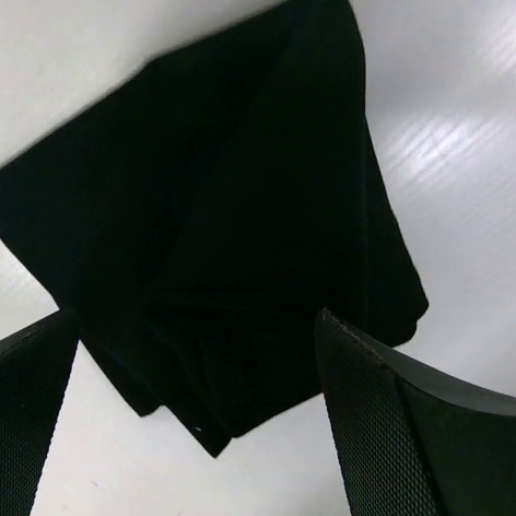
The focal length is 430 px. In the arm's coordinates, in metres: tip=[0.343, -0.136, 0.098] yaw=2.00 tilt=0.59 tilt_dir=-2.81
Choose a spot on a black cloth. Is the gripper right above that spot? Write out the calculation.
Black cloth: pixel (207, 208)
Going straight down, the gripper lands at: (190, 261)
Error right in the image ≈ 0.008 m
Error up in the image ≈ 0.025 m
Image right, in the arm's axes = (cos(yaw), sin(yaw)) = (cos(2.00), sin(2.00)) = (-0.416, 0.909)
Image up, in the arm's axes = (-sin(yaw), cos(yaw)) = (-0.909, -0.416)
Move = error right · image right + error up · image up = 0.008 · (-0.416, 0.909) + 0.025 · (-0.909, -0.416) = (-0.026, -0.003) m
New position = tip + move = (0.343, -0.136) + (-0.026, -0.003) = (0.317, -0.139) m
Length of the move = √((-0.026)² + (-0.003)²) = 0.026 m
Lined up (within 0.02 m)? 0.026 ≥ 0.02, so no
